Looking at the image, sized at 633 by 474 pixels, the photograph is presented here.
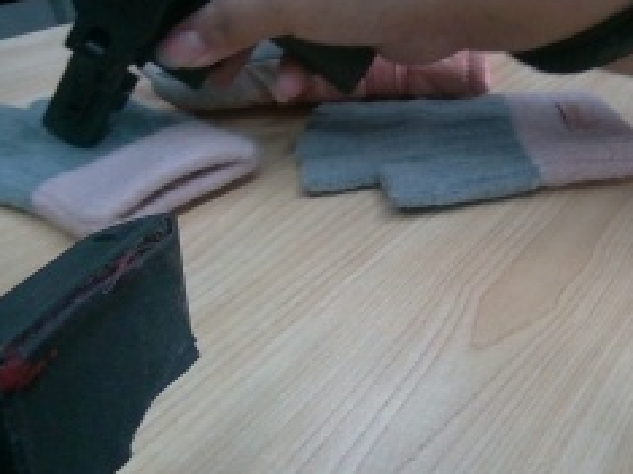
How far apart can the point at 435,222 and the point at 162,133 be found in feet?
0.457

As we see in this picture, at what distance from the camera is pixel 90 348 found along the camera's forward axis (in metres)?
0.076

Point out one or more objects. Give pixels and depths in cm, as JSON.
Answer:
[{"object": "glove", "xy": [111, 165], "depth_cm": 27.0}]

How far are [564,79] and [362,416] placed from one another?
27.6 cm

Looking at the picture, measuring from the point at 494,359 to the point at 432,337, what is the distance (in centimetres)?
2.0

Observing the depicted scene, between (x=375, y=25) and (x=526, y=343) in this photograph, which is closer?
(x=526, y=343)

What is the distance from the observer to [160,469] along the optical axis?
155 mm

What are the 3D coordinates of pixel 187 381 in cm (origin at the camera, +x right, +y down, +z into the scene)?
(-3.6, 4.2, 17.9)

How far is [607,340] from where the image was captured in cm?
17.0

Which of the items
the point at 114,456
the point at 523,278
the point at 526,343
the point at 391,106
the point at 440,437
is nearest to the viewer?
the point at 114,456

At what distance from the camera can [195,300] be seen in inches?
8.24

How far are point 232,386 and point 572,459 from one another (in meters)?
0.095

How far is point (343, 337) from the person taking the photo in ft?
0.608

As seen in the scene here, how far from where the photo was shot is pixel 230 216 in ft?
0.821

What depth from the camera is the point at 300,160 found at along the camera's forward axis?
27.3cm

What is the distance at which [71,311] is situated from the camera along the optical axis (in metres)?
0.073

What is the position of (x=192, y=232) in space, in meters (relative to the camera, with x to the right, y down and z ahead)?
(-0.048, -0.002, 0.244)

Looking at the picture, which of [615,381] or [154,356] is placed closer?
[154,356]
